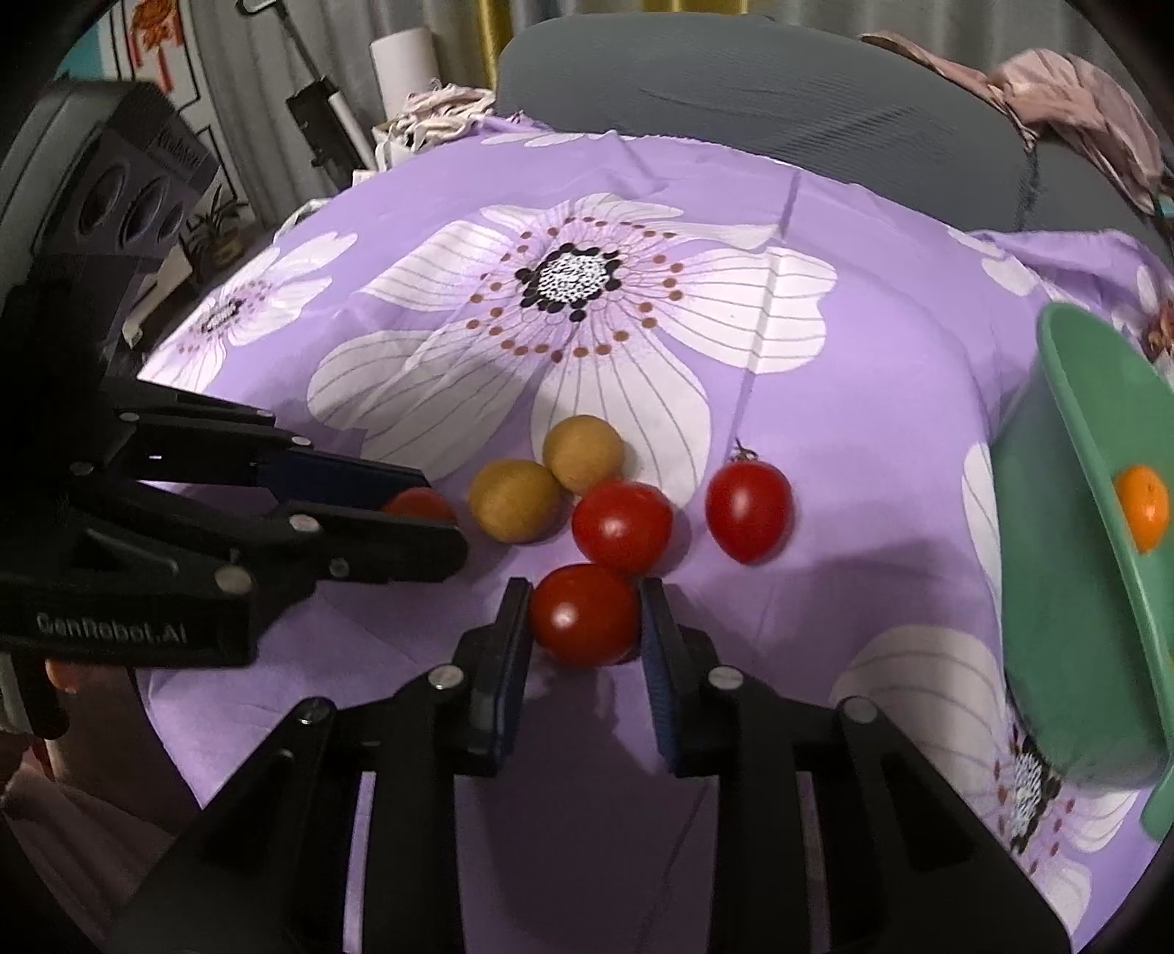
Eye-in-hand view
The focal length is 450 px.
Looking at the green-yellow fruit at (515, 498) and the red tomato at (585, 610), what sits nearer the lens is the red tomato.
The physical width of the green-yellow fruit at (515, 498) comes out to 2.9cm.
